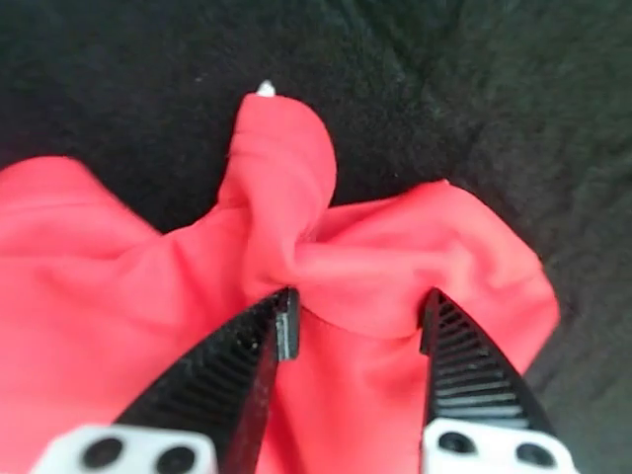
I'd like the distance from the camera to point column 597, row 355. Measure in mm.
164 millimeters
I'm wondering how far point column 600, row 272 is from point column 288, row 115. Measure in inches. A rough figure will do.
5 inches
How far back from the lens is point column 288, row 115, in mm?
136 millimeters
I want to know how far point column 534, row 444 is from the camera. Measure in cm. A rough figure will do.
7 centimeters
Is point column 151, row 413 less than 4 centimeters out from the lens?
no
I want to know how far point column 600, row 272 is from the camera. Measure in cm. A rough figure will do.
15 centimeters
